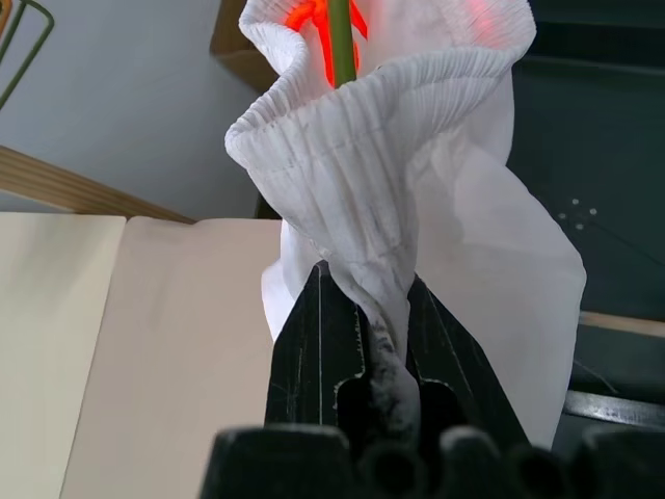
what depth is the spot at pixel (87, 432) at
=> 41.8 cm.
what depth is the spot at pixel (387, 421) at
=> 6.1 cm.
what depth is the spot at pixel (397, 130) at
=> 6.4 cm.
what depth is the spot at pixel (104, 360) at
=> 43.8 cm.
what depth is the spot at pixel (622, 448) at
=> 4.8 cm.
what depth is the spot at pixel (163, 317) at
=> 41.7 cm.
